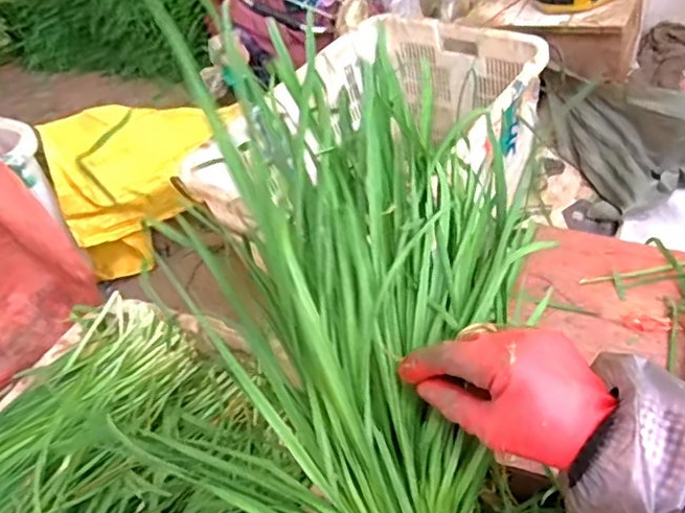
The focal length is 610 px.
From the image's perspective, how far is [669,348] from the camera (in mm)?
698

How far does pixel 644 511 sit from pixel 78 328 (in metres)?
0.82

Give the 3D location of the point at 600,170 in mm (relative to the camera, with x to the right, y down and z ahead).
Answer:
(628, -205, 1417)

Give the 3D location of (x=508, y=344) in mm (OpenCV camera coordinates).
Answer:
(100, 52, 347)

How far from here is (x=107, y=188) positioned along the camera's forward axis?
1.43 metres

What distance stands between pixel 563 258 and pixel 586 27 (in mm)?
902

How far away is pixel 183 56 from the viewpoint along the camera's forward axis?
77.86 inches

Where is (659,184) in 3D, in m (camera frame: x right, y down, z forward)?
(0.727, -0.165, 1.317)

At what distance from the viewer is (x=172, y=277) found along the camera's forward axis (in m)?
1.51

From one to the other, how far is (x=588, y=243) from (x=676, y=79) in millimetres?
1139

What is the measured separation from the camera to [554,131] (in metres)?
1.52

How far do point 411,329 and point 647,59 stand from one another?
5.548 ft

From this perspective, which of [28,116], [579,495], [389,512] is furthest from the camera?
[28,116]

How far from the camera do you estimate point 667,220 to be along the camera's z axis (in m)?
1.32

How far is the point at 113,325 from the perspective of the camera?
0.92 metres

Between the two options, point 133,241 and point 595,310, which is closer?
point 595,310

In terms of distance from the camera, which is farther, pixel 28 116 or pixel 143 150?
pixel 28 116

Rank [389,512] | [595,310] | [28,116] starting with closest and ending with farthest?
[389,512]
[595,310]
[28,116]

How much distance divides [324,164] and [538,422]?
24.8 centimetres

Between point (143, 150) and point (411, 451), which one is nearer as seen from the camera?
point (411, 451)

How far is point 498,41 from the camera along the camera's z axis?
53.49 inches

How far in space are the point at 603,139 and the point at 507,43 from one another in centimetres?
34.9

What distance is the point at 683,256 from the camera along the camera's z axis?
0.79 m
